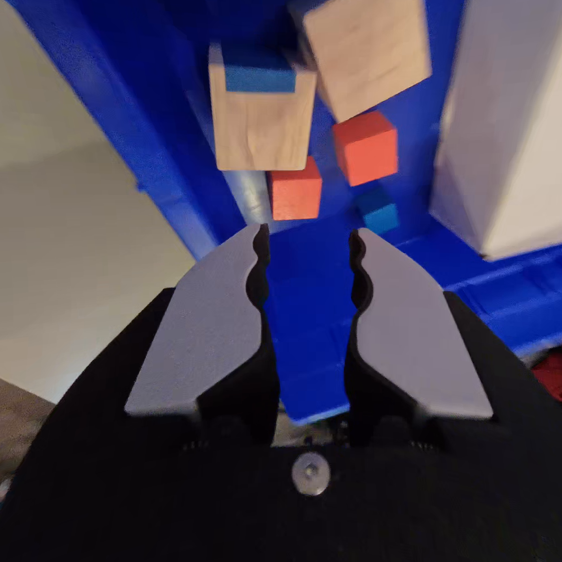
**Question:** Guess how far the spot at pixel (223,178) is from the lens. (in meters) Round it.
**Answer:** around 0.18 m

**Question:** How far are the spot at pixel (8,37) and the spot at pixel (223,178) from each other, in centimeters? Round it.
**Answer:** around 10 cm

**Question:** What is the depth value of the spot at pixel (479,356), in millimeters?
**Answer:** around 71 mm

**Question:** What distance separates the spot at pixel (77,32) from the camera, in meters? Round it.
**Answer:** around 0.09 m

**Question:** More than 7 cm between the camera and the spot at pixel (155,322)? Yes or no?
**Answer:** yes

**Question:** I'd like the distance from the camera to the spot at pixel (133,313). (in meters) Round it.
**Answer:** around 0.25 m

